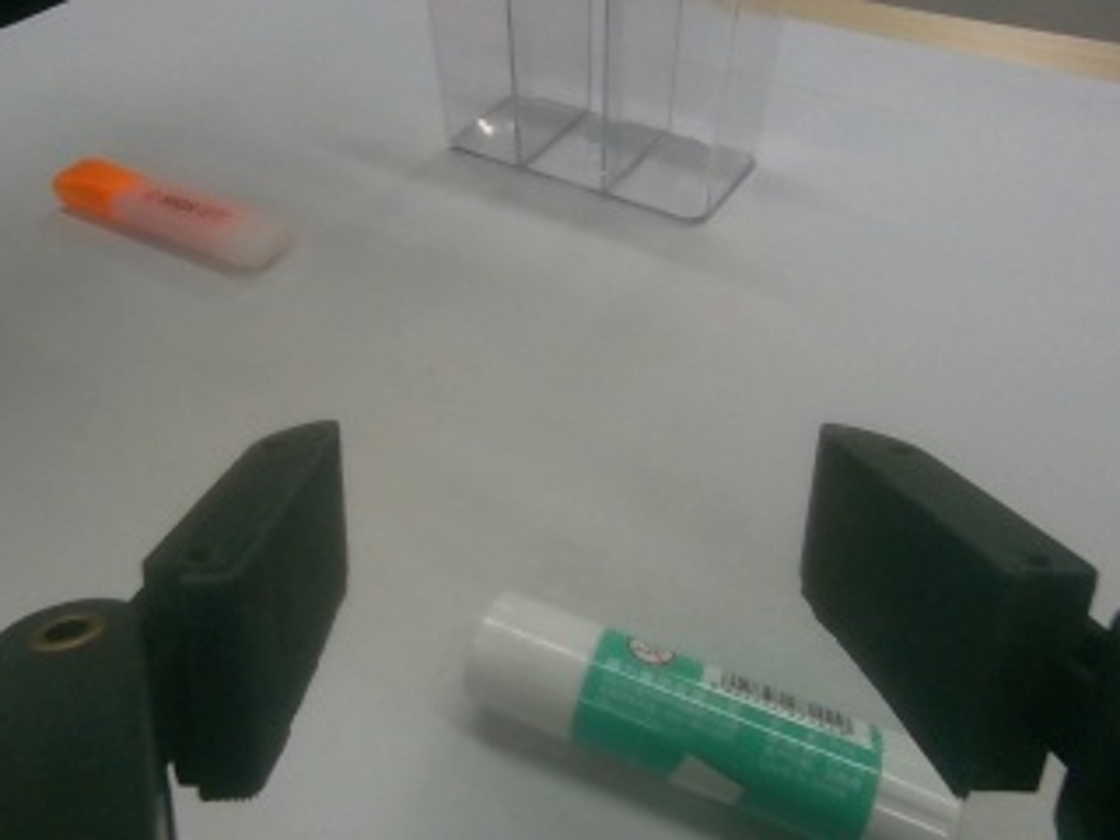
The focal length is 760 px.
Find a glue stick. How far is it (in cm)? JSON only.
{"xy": [740, 743], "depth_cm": 14.4}
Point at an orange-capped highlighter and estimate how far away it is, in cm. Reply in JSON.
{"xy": [145, 204], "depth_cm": 31.0}
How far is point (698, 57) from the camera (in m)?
0.25
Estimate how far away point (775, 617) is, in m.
0.19
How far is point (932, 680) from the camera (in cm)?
7.6
